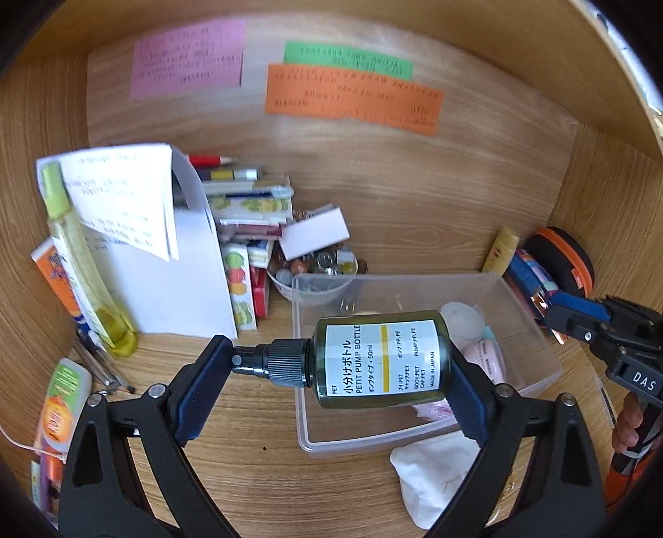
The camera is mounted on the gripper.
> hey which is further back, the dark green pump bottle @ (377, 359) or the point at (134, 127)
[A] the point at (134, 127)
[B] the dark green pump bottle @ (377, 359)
A
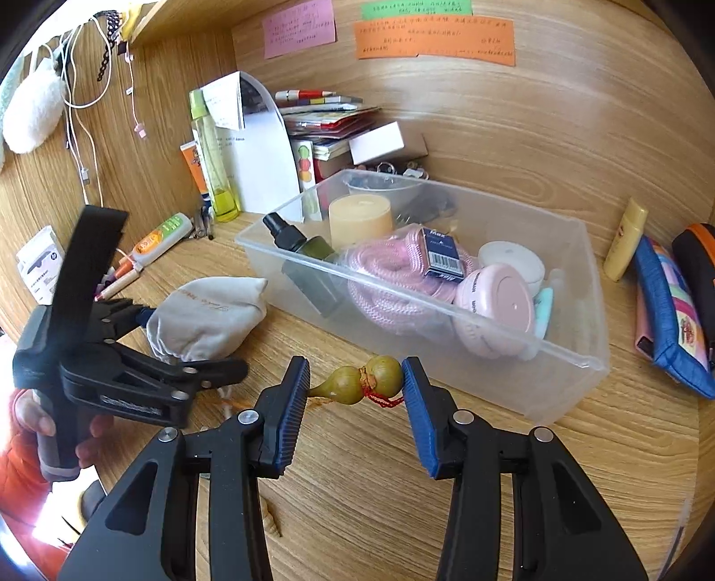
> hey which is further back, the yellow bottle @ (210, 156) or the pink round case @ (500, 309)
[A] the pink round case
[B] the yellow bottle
B
